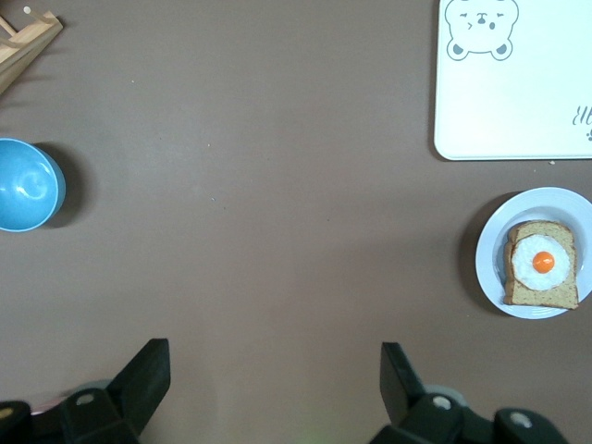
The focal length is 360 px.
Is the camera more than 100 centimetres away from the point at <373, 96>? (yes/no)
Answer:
no
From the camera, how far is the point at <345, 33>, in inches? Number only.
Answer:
21.6
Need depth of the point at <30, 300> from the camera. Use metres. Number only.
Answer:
0.594
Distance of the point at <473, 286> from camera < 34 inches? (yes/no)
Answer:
yes
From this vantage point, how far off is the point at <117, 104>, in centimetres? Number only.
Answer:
55.3
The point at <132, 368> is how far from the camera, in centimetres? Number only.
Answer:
12.3
